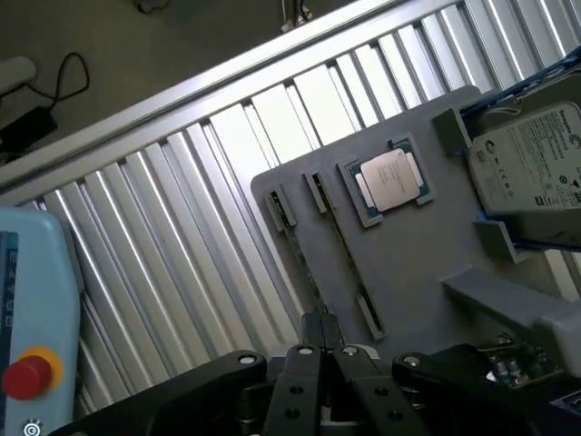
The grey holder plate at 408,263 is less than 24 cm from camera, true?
no
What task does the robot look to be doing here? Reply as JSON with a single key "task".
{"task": "handling computer parts in a grey fixture"}
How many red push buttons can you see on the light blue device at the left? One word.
One
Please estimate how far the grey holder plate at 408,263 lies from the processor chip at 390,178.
7.5 cm
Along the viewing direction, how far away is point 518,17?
30.4 cm
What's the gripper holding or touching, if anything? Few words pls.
Looks like the end of a thin stick-like board
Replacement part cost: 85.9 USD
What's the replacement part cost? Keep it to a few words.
85.9 USD
